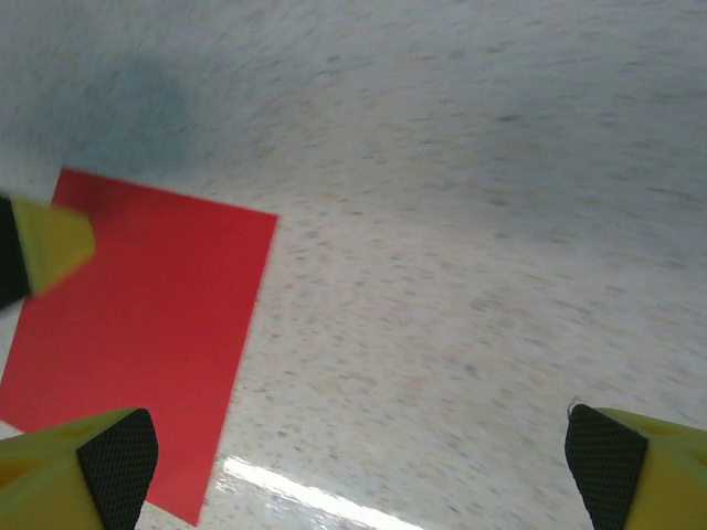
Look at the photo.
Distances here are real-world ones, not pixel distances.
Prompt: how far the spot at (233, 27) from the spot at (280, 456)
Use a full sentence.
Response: The segment joining the spot at (233, 27) and the spot at (280, 456) has a length of 26.8 centimetres.

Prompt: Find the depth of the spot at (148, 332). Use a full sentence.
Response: The distance between the lens and the spot at (148, 332) is 27.7 centimetres.

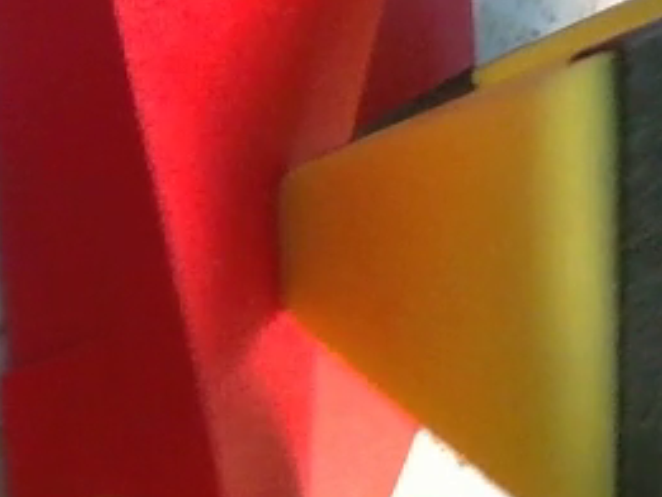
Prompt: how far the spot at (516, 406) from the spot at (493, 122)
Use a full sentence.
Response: The segment joining the spot at (516, 406) and the spot at (493, 122) has a length of 2.1 centimetres.

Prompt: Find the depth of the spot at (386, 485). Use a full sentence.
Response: The distance between the lens and the spot at (386, 485) is 14.3 centimetres.

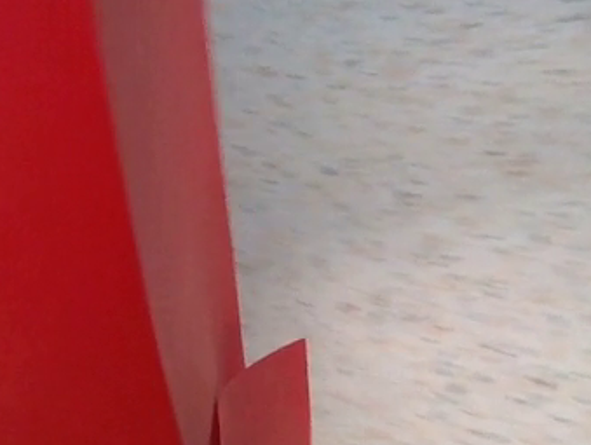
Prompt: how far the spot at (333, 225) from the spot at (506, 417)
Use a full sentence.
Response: The segment joining the spot at (333, 225) and the spot at (506, 417) has a length of 8.8 centimetres.

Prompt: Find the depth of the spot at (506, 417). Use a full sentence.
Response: The distance between the lens and the spot at (506, 417) is 23.4 centimetres.

